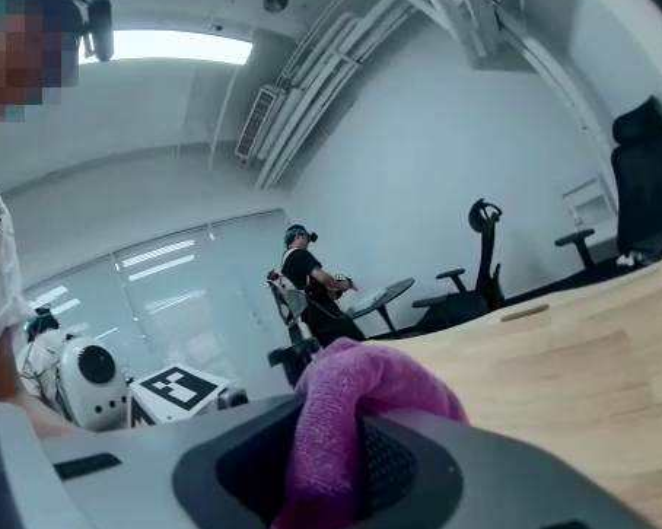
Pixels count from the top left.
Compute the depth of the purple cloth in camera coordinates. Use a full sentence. From the look of it, the purple cloth is 0.05 meters from the camera.
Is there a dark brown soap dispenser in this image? no
